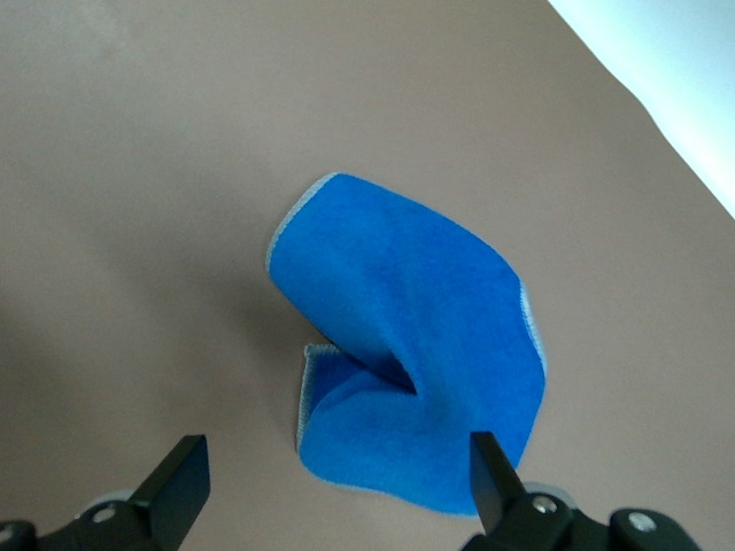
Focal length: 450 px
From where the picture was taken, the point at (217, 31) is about 25.9 centimeters away.
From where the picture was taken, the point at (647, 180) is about 28.3 centimeters away.
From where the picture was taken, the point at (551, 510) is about 10.1 centimeters away.
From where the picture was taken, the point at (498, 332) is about 24.3 centimeters away.
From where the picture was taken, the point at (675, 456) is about 27.5 centimeters away.
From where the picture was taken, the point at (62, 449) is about 23.9 centimeters away.
